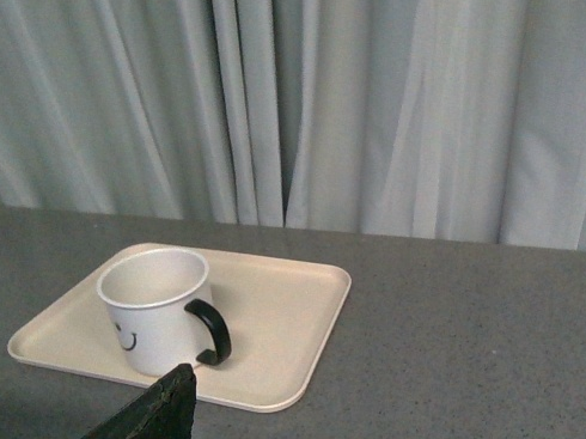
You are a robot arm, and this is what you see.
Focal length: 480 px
- the mug ahead of fingertips along the gripper's pointing direction (inches): 10
- left or right from the jaws to the mug: left
